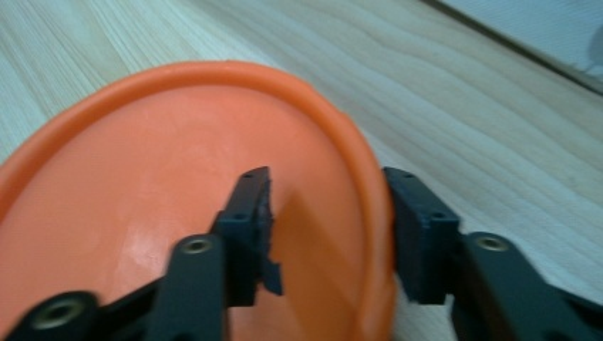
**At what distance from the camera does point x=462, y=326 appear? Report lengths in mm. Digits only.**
65

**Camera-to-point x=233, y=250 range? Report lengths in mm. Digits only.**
69

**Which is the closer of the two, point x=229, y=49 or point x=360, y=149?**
point x=360, y=149

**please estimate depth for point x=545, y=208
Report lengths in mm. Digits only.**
111

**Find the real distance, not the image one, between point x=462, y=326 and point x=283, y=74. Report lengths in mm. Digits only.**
93

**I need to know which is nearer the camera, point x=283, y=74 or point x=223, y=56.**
point x=283, y=74

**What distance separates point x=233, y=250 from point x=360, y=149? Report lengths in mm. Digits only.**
48

